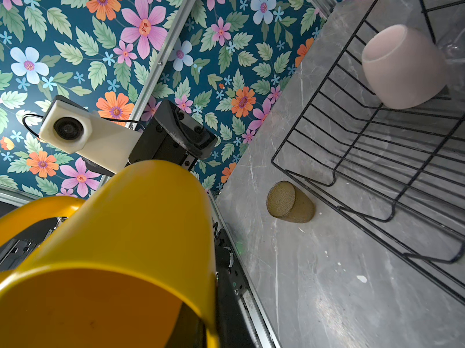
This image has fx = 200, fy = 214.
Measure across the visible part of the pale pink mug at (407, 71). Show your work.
True size ≈ 12.1 cm
Edge pixels: (377, 33), (429, 98)
Size in pixels = sqrt((429 - 377)^2 + (98 - 33)^2) = 83 px
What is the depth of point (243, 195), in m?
0.627
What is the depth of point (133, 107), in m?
0.651
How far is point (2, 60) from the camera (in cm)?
54.5
